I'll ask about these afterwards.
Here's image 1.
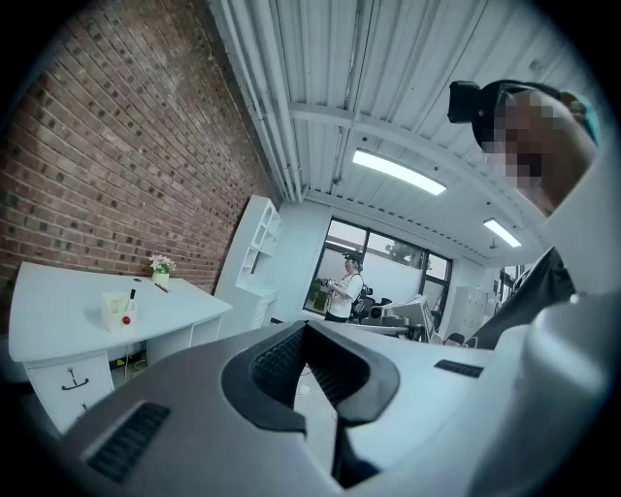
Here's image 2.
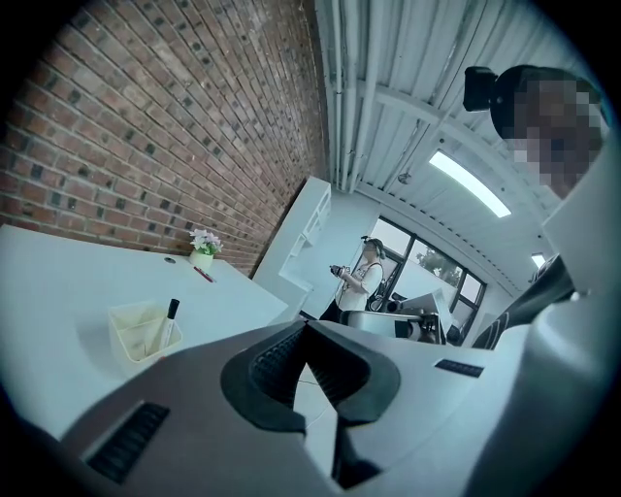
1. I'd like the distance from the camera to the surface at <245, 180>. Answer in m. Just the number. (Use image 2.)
0.88
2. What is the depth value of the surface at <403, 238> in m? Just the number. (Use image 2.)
2.78
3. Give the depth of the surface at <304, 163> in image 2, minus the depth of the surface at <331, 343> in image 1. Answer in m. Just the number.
1.36
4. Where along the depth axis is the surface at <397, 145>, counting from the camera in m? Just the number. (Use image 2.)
1.54
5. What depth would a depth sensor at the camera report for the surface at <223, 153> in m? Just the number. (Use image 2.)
0.62
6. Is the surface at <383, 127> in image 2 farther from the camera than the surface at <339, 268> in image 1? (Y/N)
N.
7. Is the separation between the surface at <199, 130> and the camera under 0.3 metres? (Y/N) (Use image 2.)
N.
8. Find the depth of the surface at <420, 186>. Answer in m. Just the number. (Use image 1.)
1.47
